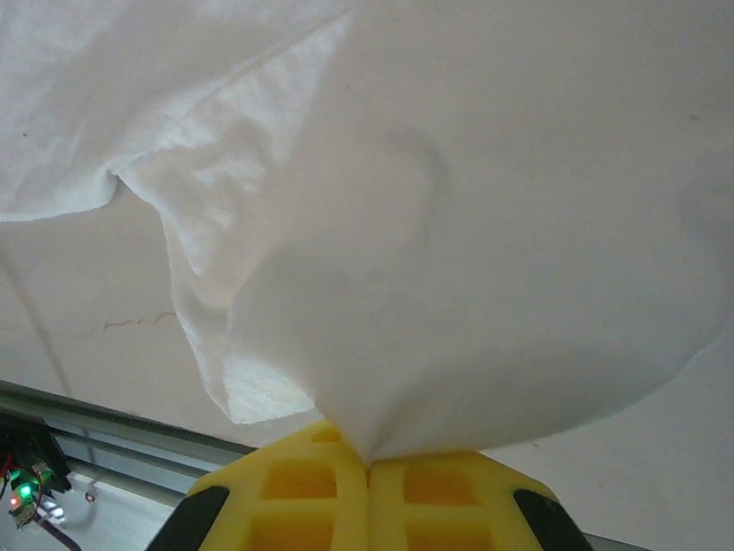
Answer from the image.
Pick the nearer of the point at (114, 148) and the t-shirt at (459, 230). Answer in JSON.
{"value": "t-shirt at (459, 230)"}
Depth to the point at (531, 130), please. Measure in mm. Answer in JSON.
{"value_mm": 110}
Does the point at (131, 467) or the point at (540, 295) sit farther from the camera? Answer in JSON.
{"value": "point at (131, 467)"}
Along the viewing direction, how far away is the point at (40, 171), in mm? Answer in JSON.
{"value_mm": 209}
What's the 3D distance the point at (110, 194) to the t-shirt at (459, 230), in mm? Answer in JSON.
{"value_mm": 153}
